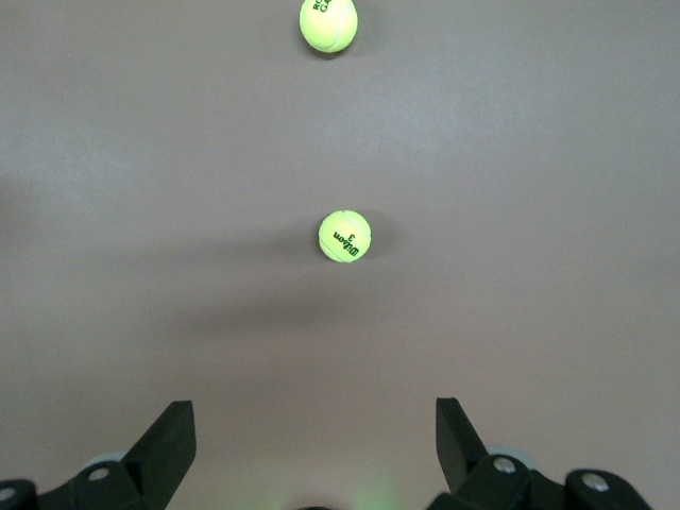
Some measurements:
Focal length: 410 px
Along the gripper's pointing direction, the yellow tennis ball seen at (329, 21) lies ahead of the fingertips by 335 millimeters.
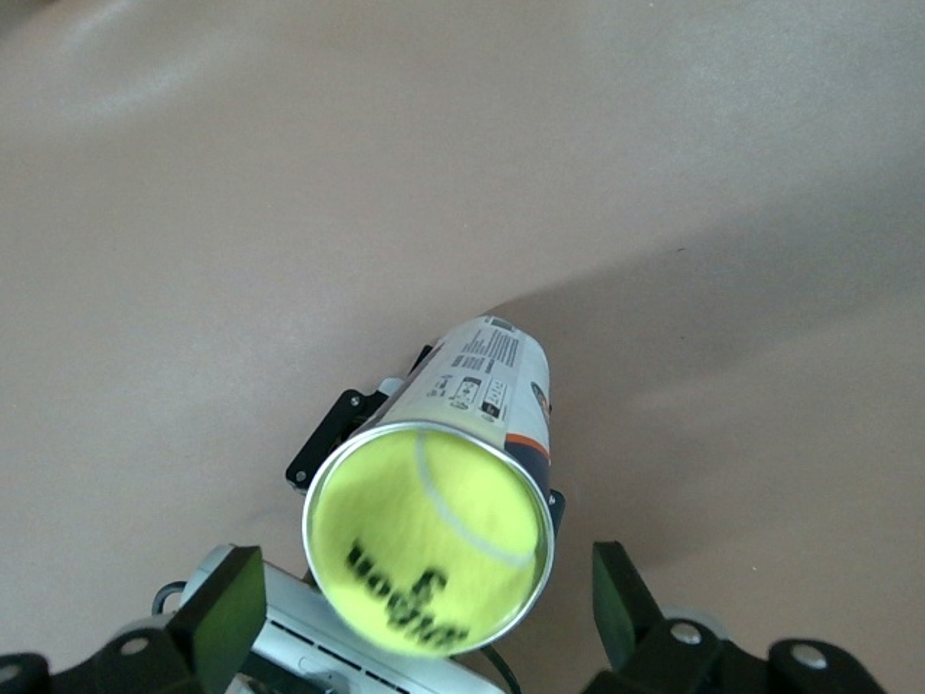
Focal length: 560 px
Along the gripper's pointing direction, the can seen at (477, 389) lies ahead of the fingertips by 29 millimeters.
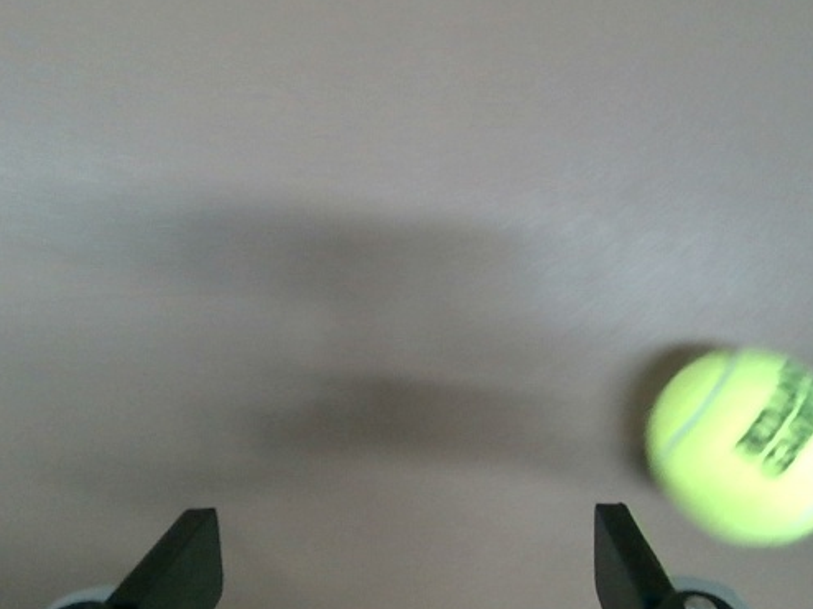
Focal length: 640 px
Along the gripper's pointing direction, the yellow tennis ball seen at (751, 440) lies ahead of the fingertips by 47 millimeters.
